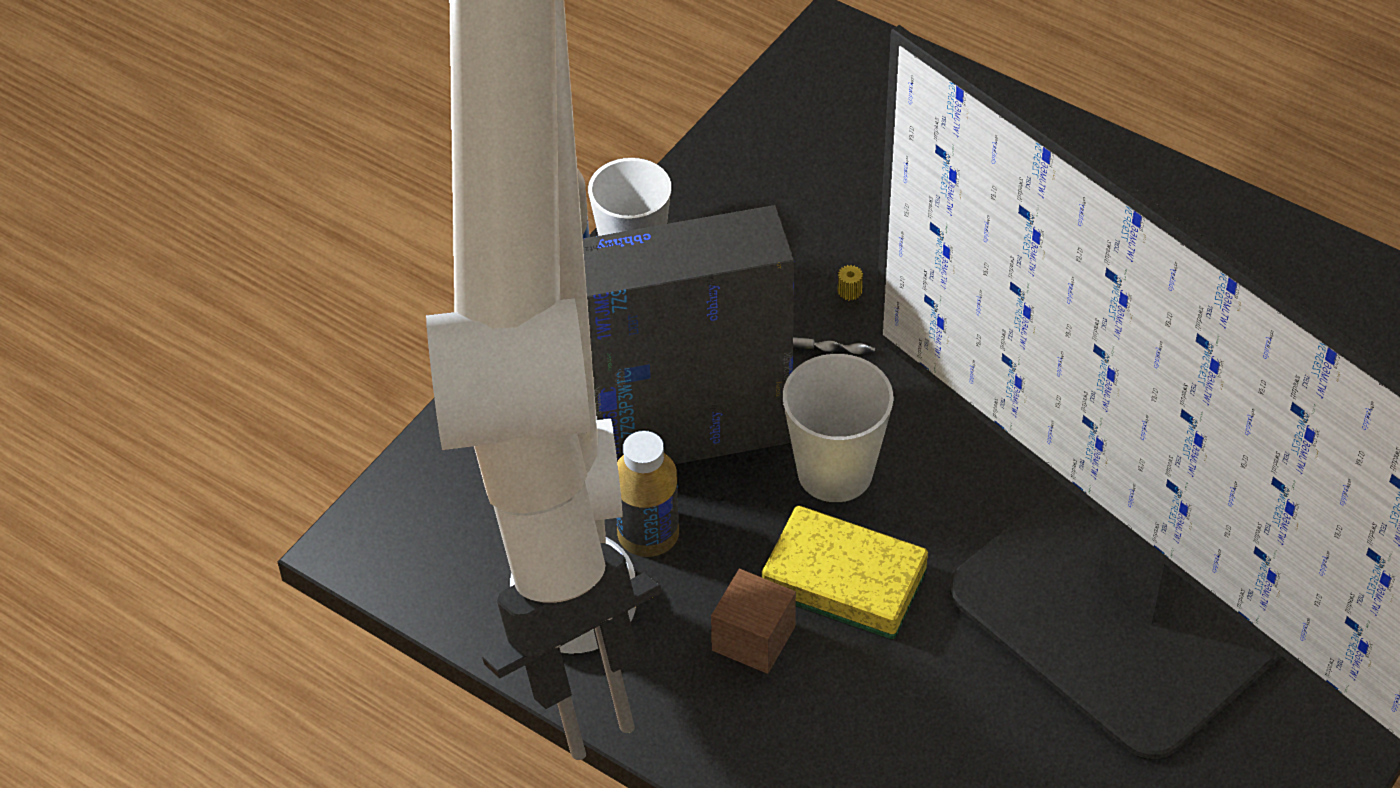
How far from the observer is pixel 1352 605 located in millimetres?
1703

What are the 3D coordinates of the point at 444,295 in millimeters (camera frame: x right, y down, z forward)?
(-296, -114, 2973)

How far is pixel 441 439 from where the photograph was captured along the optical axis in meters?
1.331

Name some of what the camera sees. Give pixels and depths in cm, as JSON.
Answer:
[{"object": "box", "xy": [693, 332], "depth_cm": 193.1}, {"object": "gear", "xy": [850, 282], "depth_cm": 214.2}]

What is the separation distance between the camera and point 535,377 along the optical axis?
4.327 ft

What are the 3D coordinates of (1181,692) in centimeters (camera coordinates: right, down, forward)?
(35.6, 22.1, 189.8)

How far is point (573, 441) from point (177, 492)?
4.993 feet

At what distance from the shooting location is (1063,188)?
169.1cm

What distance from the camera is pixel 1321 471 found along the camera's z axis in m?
1.647

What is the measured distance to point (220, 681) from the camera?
264.6 centimetres

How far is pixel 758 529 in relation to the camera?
2011mm

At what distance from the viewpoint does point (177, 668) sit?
2.657 metres

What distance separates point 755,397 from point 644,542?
0.471 ft

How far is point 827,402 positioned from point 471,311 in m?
0.730

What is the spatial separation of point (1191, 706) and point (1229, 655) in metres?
0.055

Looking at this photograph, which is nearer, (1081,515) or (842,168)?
(1081,515)

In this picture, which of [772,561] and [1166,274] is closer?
[1166,274]

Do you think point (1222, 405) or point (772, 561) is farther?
point (772, 561)
